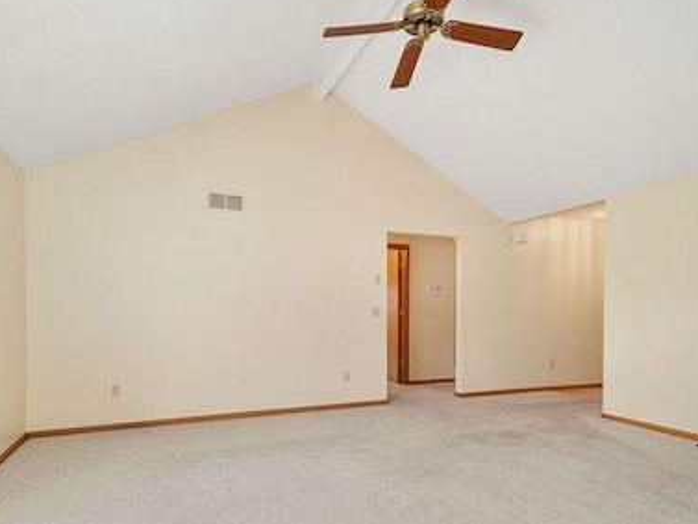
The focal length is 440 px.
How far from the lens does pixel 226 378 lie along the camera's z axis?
13.8 ft

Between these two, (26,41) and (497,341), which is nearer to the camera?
(26,41)

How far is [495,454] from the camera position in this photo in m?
3.10

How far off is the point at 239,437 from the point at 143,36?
2.89 meters

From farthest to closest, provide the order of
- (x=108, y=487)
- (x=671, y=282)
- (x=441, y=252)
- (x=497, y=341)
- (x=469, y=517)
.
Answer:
(x=441, y=252)
(x=497, y=341)
(x=671, y=282)
(x=108, y=487)
(x=469, y=517)

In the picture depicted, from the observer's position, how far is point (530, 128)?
165 inches

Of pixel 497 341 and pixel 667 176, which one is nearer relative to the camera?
pixel 667 176

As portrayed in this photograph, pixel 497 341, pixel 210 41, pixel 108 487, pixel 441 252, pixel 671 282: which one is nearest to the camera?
pixel 108 487

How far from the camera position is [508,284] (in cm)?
576

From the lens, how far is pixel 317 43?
3.98 meters

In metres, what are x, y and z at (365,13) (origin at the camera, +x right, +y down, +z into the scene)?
(0.13, -1.78, 3.59)

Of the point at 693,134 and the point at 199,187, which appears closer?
the point at 693,134

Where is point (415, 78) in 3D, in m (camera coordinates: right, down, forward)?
(0.61, -1.59, 4.30)

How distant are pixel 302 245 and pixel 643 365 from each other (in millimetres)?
3548

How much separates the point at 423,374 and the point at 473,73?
4234 millimetres

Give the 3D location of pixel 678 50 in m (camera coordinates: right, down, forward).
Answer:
(2.03, -1.25, 2.94)

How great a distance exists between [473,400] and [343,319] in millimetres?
1923

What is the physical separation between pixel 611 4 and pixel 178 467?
13.1 ft

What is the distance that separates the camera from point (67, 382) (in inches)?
146

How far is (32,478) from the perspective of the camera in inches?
103

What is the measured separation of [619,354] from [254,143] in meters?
4.24

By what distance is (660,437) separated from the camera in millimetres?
3574

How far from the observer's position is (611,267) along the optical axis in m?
4.52
